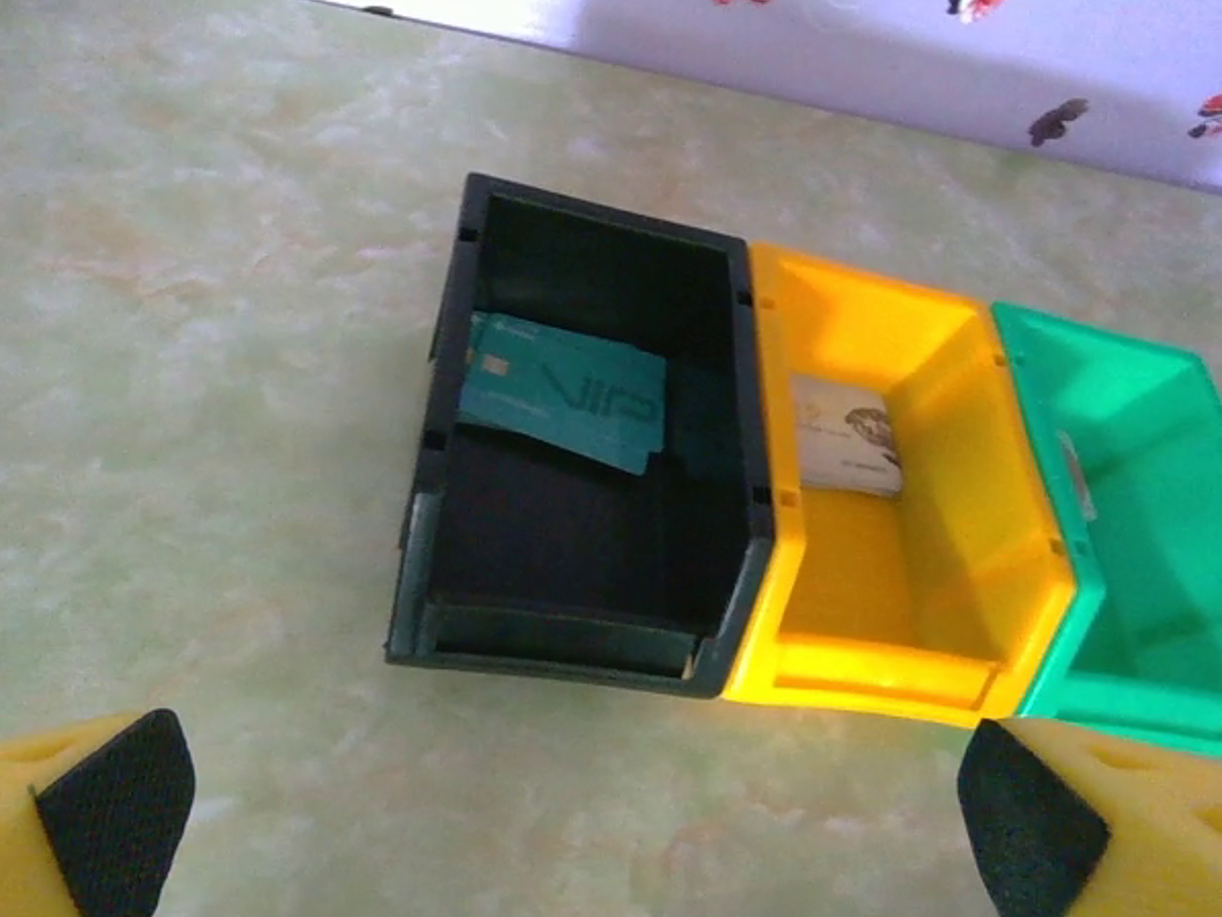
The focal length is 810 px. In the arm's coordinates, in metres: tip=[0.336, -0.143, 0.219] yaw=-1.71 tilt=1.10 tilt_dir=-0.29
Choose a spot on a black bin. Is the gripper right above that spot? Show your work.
Black bin: pixel (578, 477)
Spot straight below the gripper: (401, 868)
Gap right in the picture ≈ 0.055 m
Gap up in the picture ≈ 0.152 m
Picture right, in the arm's axes = (cos(yaw), sin(yaw)) = (cos(-1.71), sin(-1.71)) = (-0.139, -0.990)
Picture up, in the arm's axes = (-sin(yaw), cos(yaw)) = (0.990, -0.139)
Move = gap right × picture right + gap up × picture up = 0.055 × (-0.139, -0.990) + 0.152 × (0.990, -0.139) = (0.143, -0.076) m
Goal = tip + move = (0.336, -0.143) + (0.143, -0.076) = (0.479, -0.219) m
Length of the move = √(0.143² + (-0.076)²) = 0.162 m
Lined up (within 0.02 m)? 0.162 ≥ 0.02, so no
